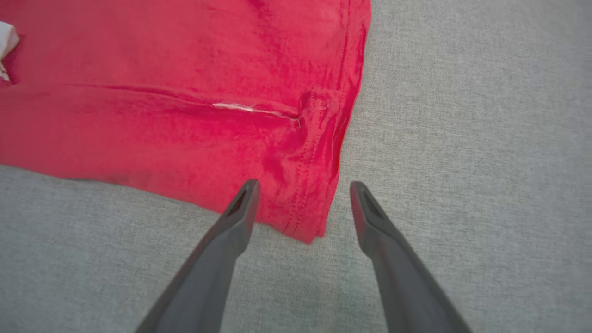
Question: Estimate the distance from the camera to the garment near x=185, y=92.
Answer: 16.5cm

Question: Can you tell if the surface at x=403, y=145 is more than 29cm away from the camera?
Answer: No

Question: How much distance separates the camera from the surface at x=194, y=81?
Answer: 17.0cm

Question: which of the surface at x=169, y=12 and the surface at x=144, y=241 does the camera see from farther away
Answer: The surface at x=169, y=12

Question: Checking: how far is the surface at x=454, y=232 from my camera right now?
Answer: 13.4cm

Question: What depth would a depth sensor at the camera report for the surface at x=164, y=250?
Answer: 14.3cm

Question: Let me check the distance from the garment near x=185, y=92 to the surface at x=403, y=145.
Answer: 15.8cm

